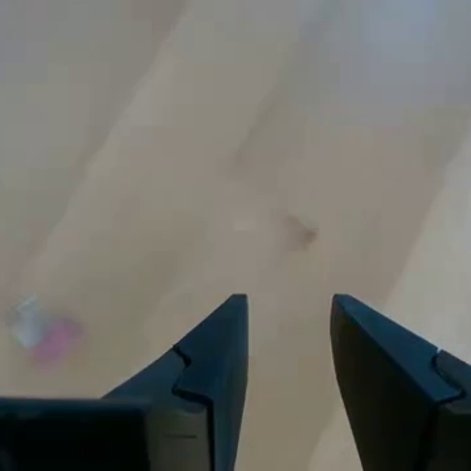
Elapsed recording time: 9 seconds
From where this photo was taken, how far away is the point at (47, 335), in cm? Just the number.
15.7

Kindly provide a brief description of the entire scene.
The photo shows a pale beige surface with faint diagonal bands, viewed from a robot's wrist or a hand-held gripper. Two dark gripper fingers extend into view from the bottom edge. A small, blurry object with pink and whitish parts lies towards the lower left.

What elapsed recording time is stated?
The stated elapsed recording time is 9 seconds.

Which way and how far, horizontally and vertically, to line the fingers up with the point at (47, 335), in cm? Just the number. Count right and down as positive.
-8.2, 3.2

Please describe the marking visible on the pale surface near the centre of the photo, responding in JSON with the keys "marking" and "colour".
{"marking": "small blurry spot", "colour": "brown"}

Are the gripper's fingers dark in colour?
Yes, the gripper's fingers are dark in colour.

